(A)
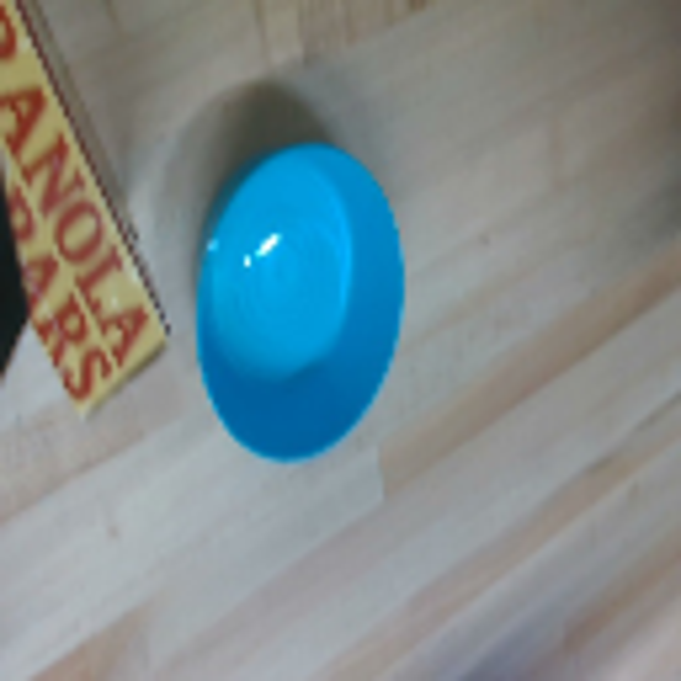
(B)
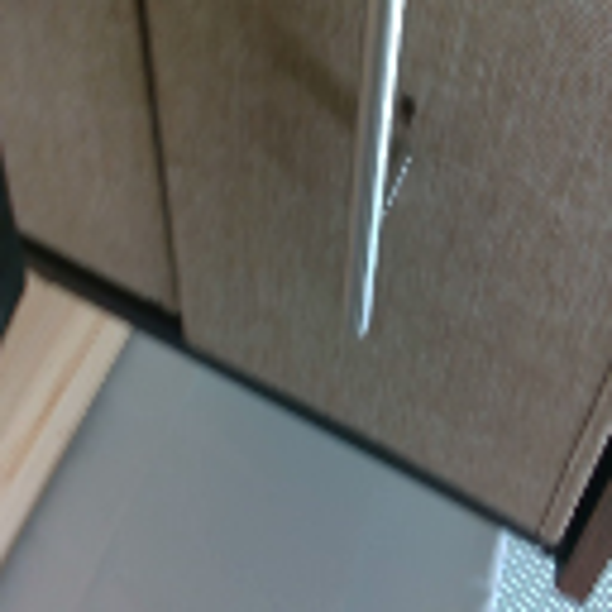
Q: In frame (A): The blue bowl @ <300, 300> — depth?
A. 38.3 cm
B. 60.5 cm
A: A
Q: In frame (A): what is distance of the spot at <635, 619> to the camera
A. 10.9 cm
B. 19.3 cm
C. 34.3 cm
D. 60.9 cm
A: D
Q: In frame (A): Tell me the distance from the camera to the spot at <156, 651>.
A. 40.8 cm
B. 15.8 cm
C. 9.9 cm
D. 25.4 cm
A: A
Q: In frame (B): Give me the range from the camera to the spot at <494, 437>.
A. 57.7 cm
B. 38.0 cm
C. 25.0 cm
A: C
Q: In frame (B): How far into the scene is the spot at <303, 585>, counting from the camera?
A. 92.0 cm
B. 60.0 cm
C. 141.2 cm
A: B
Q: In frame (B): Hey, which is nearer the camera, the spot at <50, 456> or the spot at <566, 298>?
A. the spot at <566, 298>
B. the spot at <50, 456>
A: A
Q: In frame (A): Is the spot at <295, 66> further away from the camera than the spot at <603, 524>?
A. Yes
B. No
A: B
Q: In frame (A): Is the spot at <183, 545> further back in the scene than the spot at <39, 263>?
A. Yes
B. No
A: A
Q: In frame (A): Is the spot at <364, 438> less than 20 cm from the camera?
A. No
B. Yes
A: A
